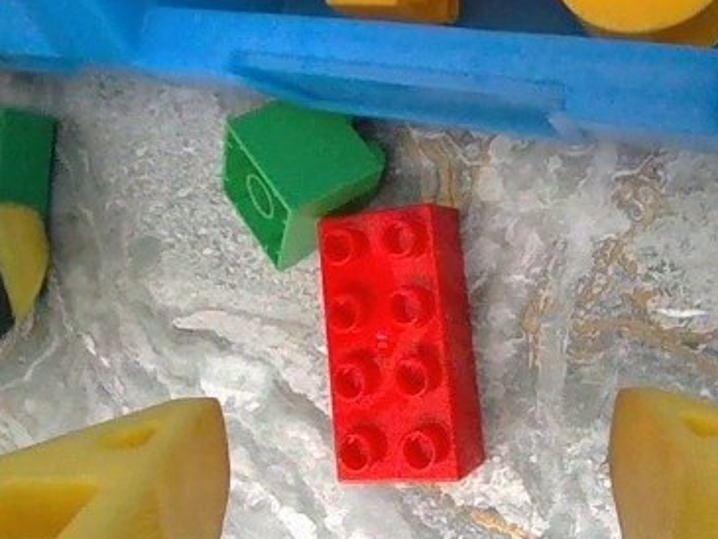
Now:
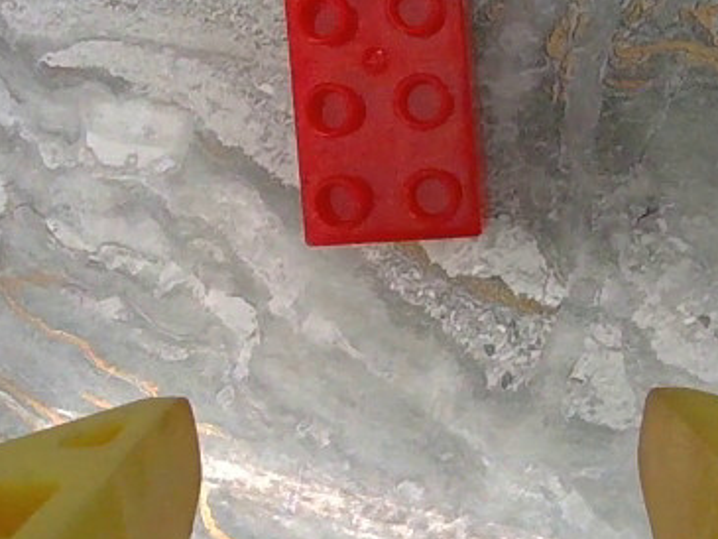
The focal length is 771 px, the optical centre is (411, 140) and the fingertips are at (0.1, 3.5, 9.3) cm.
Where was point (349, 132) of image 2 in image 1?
[365, 395]
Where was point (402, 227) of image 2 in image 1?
[404, 470]
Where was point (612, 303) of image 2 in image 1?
[584, 537]
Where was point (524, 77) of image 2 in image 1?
[506, 346]
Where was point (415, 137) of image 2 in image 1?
[411, 399]
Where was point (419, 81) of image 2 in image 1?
[412, 357]
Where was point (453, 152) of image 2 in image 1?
[440, 410]
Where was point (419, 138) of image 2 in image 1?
[414, 400]
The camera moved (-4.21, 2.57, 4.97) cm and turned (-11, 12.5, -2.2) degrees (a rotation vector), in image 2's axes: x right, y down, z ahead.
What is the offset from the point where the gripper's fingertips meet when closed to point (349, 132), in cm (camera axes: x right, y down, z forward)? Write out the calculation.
In image 1: (365, 395)
Lens distortion: small
Without the rotation = (365, 395) rotated by (11, -12.5, 2.2) degrees = (190, 240)
Disparity in x = 190 - 349 = -159 px
Pixels from centre = 190 - 411 = -221 px
Depth = (focal length * move right - pixels from centre * move ahead) / disparity = (771 * (-4.21) - (-221) * 4.97) / (-159) = (-3245.91 - (-1098.37)) / (-159) = -2147.54 / (-159) = 13.5 cm
Right of the camera = (x - centre x) * depth / focal length = (349 - 411) * 13.5 / 771 = -1.1 cm
Down from the camera = (y - centre y) * depth / focal length = (132 - 140) * 13.5 / 771 = -0.1 cm
From the fingertips = (right, down, depth) - fingertips = (-1.1, -0.1, 13.5) - (0.1, 3.5, 9.3) = (-1.2, -3.6, 4.2) cm
Would the fingertips close on that exact spot? no
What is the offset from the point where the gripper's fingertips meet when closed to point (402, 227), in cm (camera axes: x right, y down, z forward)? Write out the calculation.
In image 1: (404, 470)
Lens distortion: small
Without the rotation = (404, 470) rotated by (11, -12.5, 2.2) degrees = (228, 309)
Disparity in x = 228 - 402 = -174 px
Pixels from centre = 228 - 411 = -183 px
Depth = (focal length * move right - pixels from centre * move ahead) / disparity = (771 * (-4.21) - (-183) * 4.97) / (-174) = (-3245.91 - (-909.51)) / (-174) = -2336.4 / (-174) = 13.4 cm
Right of the camera = (x - centre x) * depth / focal length = (402 - 411) * 13.4 / 771 = -0.2 cm
Down from the camera = (y - centre y) * depth / focal length = (227 - 140) * 13.4 / 771 = 1.5 cm
From the fingertips = (right, down, depth) - fingertips = (-0.2, 1.5, 13.4) - (0.1, 3.5, 9.3) = (-0.3, -2.0, 4.1) cm
Would the fingertips close on that exact spot? no
